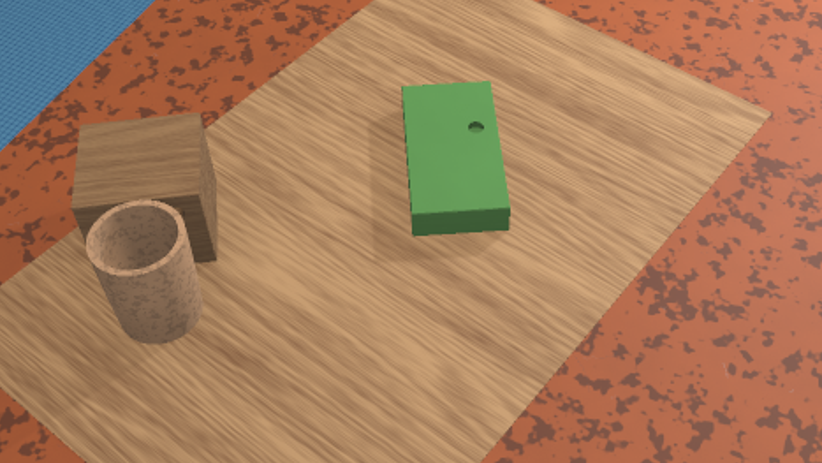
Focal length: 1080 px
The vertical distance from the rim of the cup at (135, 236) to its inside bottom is 6.1 cm.
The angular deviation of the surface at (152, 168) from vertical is 90°.
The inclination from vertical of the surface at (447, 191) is 90°.
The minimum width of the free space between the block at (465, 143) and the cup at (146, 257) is 12.3 cm.
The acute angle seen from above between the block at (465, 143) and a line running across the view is 87°.
